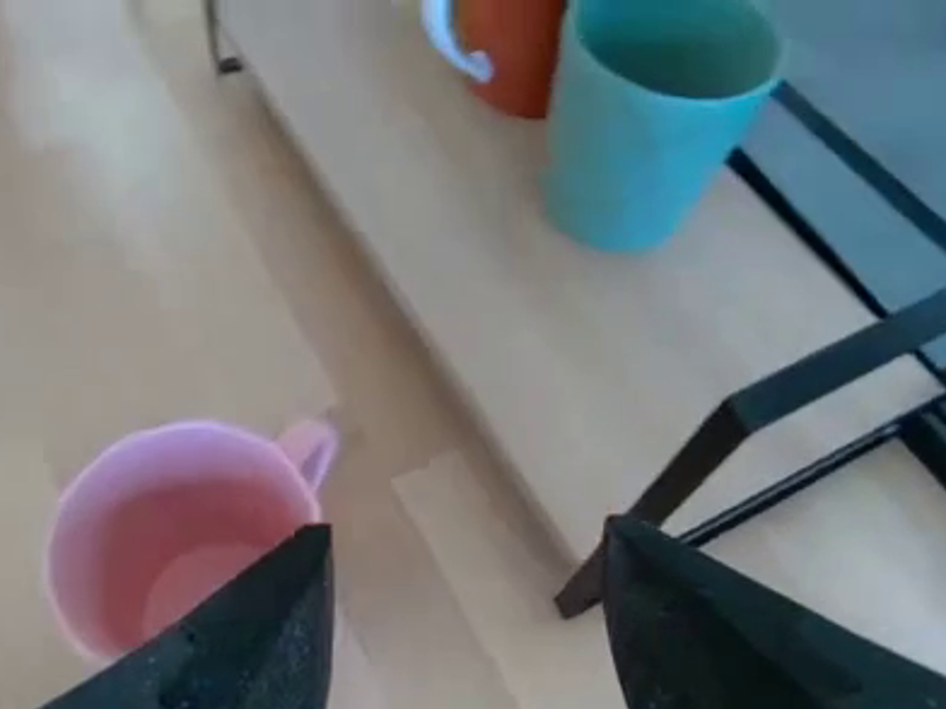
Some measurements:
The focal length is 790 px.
Query: If you walked around to the far side and faced the camera, would the pink mug at pixel x=194, y=493 be on your right or left relative to the blue-grey mug at pixel x=667, y=68?
Result: Right.
Query: For someone facing the camera, would it be right to tell them the blue-grey mug at pixel x=667, y=68 is on their right compared to the pink mug at pixel x=194, y=493?
Result: No.
Query: Suppose a haze effect is added that grows stronger toward the top of the picture; which of the pink mug at pixel x=194, y=493 or the blue-grey mug at pixel x=667, y=68 looks hazier?
Result: The blue-grey mug.
